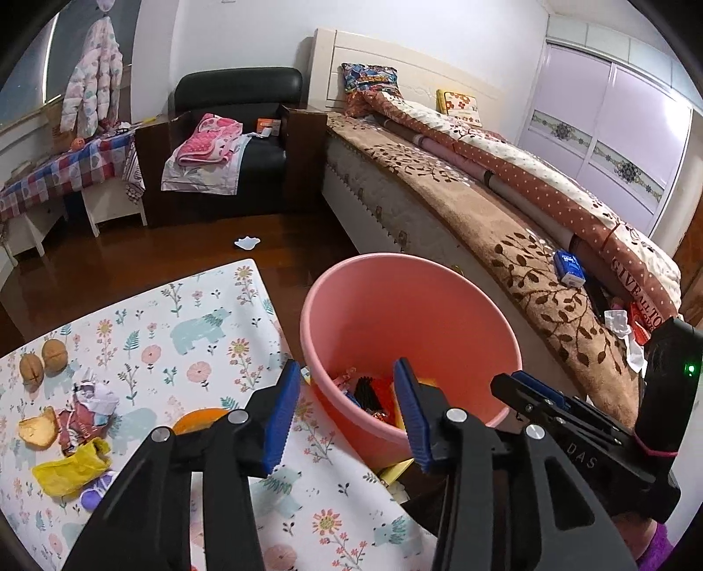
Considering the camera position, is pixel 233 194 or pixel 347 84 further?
pixel 347 84

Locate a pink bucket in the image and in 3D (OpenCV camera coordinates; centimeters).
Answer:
(439,307), at (11.6, 1.3, 33.6)

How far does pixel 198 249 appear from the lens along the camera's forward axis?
3.461 feet

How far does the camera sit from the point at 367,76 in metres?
1.277

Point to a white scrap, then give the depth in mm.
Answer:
[246, 242], 1124 mm

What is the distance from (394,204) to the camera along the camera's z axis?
2.439 ft

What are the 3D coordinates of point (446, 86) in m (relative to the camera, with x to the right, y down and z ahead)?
(0.751, -1.627, 1.518)

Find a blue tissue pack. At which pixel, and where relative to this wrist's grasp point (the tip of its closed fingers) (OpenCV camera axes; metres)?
(569, 268), offset (0.411, -0.090, 0.251)

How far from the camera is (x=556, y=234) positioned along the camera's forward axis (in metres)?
0.506

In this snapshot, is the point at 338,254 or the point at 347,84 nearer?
the point at 338,254

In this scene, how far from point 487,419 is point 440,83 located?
222.8cm

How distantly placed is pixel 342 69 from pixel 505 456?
193.6 centimetres

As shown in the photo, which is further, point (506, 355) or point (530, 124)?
point (530, 124)

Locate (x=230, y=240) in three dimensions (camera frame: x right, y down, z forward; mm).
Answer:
(-537, -259, 1124)

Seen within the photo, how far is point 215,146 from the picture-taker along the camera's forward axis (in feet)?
3.039

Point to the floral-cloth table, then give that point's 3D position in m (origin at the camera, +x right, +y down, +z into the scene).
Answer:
[197,316], at (-0.154, 0.019, 0.245)

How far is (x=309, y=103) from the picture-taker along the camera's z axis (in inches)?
54.87

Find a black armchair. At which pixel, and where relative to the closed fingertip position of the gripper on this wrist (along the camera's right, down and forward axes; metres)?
(262, 162), offset (-0.392, -0.647, 0.946)

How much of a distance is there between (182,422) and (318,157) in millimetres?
1263

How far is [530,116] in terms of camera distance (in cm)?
188.5

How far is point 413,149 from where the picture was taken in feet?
2.861

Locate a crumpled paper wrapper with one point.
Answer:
(88,403)

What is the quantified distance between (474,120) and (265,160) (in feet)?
5.318
